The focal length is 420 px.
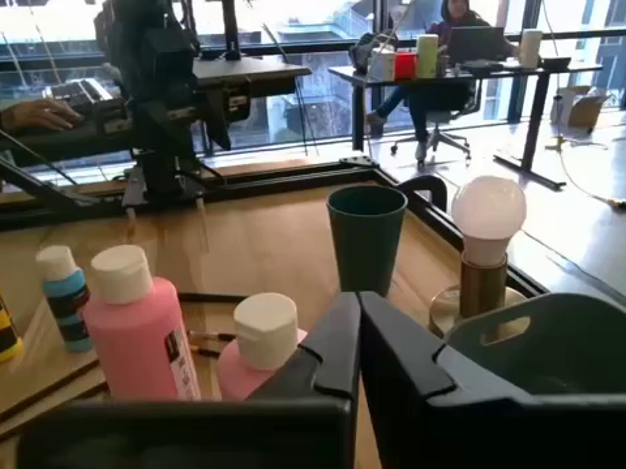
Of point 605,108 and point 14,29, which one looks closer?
point 14,29

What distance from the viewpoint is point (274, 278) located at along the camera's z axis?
19.63 inches

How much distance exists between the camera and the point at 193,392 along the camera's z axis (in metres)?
0.265

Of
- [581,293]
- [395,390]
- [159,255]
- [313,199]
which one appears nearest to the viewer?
[395,390]

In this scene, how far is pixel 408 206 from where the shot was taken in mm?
659

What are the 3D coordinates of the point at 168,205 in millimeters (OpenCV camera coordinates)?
(-231, -47, 683)

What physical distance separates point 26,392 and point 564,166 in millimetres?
3611

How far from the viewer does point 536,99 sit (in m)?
2.830

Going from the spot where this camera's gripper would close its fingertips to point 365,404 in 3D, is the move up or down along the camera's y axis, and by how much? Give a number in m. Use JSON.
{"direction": "down", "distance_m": 0.116}

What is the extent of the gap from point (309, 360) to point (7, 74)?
12.864ft

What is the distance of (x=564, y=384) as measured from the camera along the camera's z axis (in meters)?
0.327

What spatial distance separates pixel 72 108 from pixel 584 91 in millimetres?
4121

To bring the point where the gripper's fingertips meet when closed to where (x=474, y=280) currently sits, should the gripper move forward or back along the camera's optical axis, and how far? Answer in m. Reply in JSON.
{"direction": "forward", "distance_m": 0.253}

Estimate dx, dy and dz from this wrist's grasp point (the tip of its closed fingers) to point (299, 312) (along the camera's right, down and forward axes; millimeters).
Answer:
(-27, 62, 332)

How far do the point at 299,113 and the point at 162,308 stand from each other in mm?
3645

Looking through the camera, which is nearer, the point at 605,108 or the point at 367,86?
the point at 367,86

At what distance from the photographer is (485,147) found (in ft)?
11.817

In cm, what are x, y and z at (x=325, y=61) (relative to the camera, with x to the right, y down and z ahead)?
(10.8, -146.5, 356.5)

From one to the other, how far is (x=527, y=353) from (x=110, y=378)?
0.293m

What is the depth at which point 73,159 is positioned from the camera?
0.940 m

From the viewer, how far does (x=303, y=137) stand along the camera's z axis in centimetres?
370.4

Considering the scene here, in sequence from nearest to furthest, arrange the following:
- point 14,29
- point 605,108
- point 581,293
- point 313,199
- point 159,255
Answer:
point 581,293, point 159,255, point 313,199, point 14,29, point 605,108

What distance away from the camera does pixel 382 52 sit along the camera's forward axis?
2207 mm

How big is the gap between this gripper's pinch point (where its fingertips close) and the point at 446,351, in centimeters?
4.0

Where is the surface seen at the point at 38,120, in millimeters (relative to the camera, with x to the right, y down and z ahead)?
(-578, -241, 897)

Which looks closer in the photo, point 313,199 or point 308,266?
point 308,266

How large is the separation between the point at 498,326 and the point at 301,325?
18.8 cm
